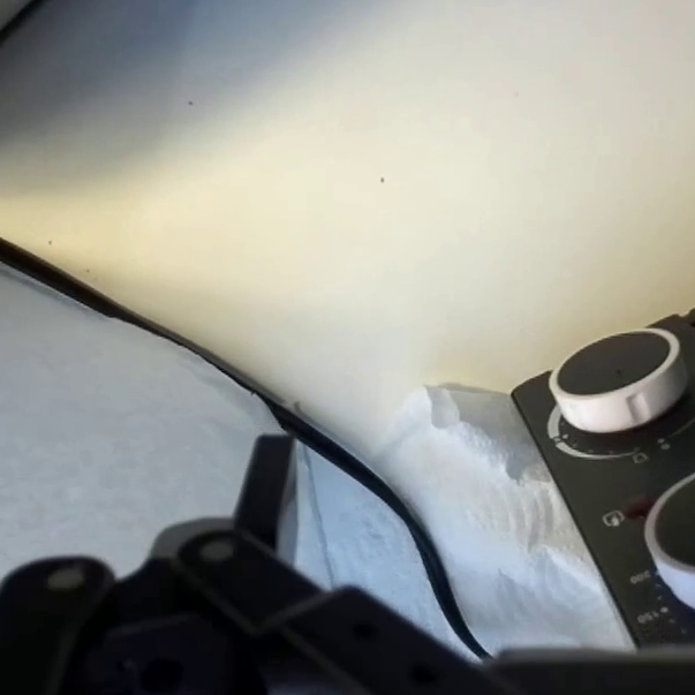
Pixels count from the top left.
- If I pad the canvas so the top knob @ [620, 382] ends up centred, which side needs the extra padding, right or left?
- right
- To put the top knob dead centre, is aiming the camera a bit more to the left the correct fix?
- no
